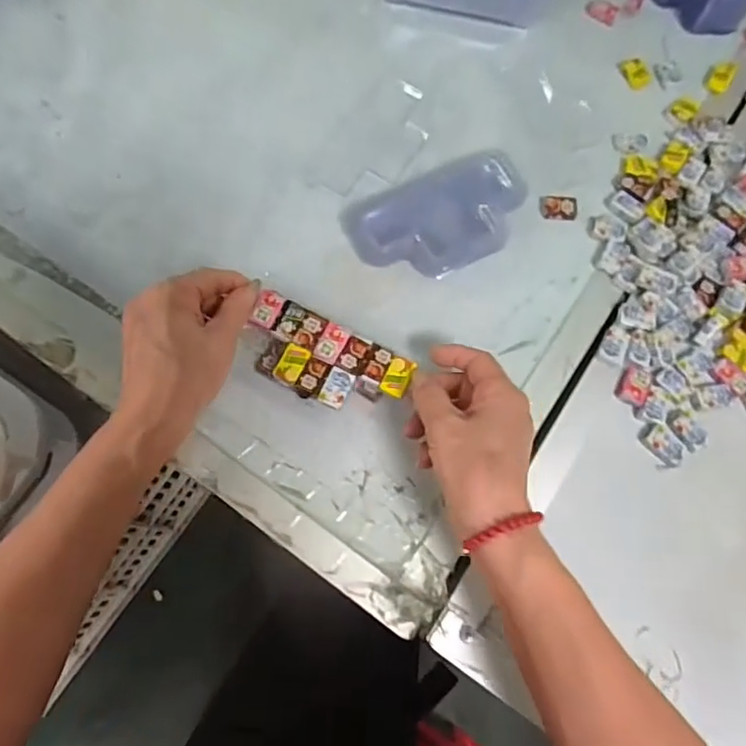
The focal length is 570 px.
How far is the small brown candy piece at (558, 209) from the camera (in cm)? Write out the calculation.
Edge pixels: (539, 207), (577, 209)
True size ≈ 3.1 cm
Apparent size = √((577 − 539)² + (209 − 207)²) = 38 px
Depth = focal length × true size ÷ apparent size = 570 × 3.1 ÷ 38 = 46.5 cm
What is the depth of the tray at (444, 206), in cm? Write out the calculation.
Edge pixels: (356, 254), (525, 182)
True size ≈ 14.3 cm
Apparent size = √((525 − 356)² + (254 − 182)²) = 184 px
Depth = focal length × true size ÷ apparent size = 570 × 14.3 ÷ 184 = 44.3 cm
